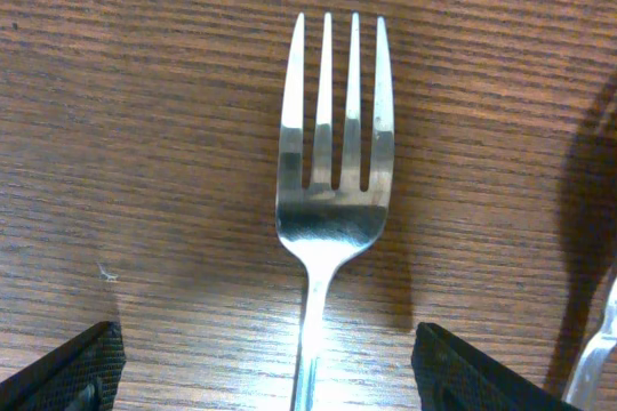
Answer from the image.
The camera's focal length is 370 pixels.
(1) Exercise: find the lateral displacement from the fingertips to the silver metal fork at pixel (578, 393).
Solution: In the left-right direction, the silver metal fork at pixel (578, 393) is displaced from the claw by 9.2cm right.
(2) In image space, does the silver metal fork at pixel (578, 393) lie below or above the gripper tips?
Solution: In the photo, the silver metal fork at pixel (578, 393) is below the gripper tips.
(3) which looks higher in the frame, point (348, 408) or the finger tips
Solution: In the frame, the finger tips appear higher than point (348, 408).
